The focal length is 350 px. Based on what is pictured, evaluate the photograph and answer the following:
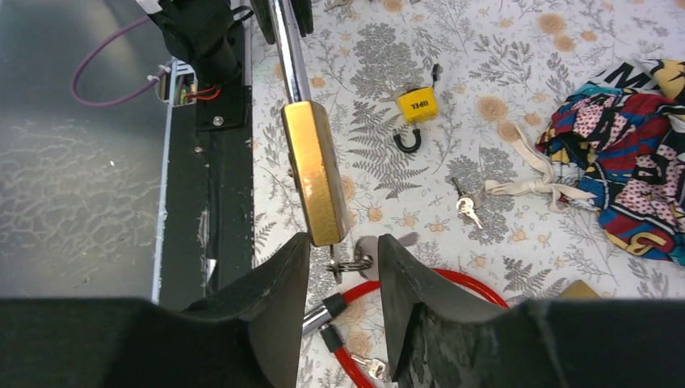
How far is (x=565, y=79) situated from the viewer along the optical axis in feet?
1.587

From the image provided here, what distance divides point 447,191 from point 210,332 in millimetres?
424

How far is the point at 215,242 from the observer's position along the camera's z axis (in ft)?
1.451

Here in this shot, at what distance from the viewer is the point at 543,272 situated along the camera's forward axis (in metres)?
0.399

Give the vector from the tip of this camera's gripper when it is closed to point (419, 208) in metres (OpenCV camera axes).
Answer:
(0.093, -0.006, 0.288)

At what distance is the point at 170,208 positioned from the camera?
46.1cm

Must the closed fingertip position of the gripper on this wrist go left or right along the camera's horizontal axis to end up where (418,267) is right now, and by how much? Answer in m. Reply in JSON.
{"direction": "right", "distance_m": 0.022}

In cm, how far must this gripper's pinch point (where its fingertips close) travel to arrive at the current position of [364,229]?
28.7

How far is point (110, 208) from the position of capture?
1.537 ft

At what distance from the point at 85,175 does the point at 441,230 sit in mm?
495

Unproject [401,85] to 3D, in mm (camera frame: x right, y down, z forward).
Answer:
(80, -162, 502)

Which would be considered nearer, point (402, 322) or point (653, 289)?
point (402, 322)

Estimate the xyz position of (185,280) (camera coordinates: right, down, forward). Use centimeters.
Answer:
(-19.7, 10.1, 42.6)

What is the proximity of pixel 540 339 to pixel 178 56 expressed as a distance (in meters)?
0.517

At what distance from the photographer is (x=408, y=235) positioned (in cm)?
42.6

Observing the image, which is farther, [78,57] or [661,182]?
[78,57]

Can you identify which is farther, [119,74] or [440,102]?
[119,74]

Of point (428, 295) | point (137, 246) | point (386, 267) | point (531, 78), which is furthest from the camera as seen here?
point (531, 78)

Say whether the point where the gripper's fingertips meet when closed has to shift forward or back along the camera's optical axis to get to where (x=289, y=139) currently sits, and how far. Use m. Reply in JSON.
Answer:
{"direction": "back", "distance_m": 0.040}

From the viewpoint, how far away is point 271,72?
1.739 feet

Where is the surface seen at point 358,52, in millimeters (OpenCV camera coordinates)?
(19, -220, 529)

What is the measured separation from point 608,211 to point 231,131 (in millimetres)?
483

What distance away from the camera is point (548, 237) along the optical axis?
41.2 centimetres

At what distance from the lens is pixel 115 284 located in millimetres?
431

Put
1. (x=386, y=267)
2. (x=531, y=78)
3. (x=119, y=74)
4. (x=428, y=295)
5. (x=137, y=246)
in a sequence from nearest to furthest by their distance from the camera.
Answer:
1. (x=428, y=295)
2. (x=386, y=267)
3. (x=137, y=246)
4. (x=531, y=78)
5. (x=119, y=74)

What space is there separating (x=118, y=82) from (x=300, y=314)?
59.3 centimetres
